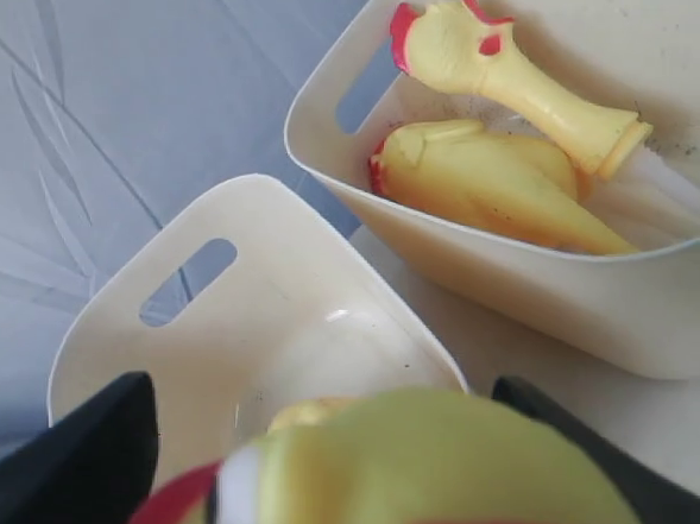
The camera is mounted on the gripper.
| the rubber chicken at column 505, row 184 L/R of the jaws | right |
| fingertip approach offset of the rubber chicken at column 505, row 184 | 20.1cm |
